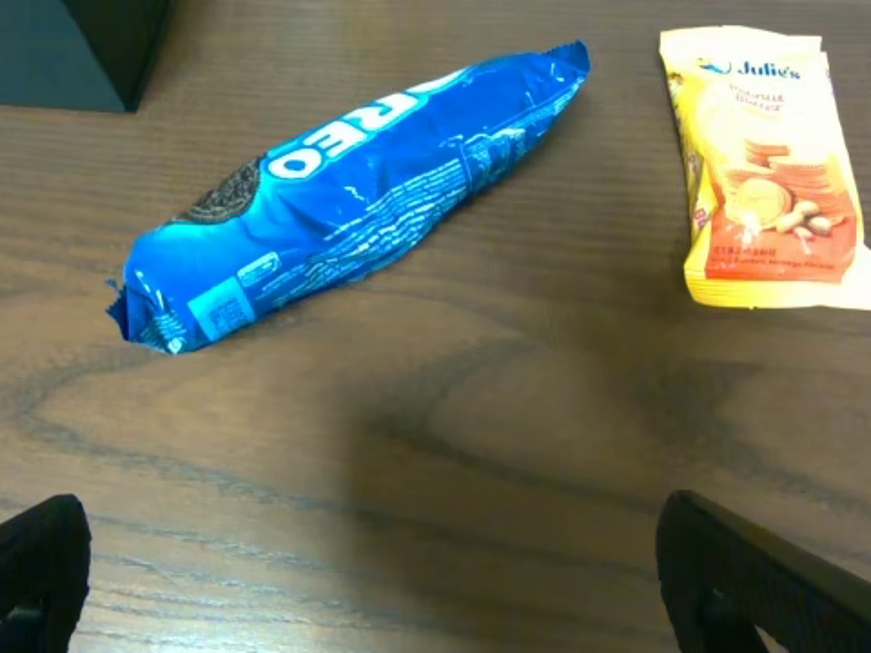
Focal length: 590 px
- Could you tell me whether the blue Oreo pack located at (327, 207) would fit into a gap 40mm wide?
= no
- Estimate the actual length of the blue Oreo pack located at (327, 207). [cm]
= 17.5
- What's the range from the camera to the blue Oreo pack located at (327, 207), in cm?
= 19.3
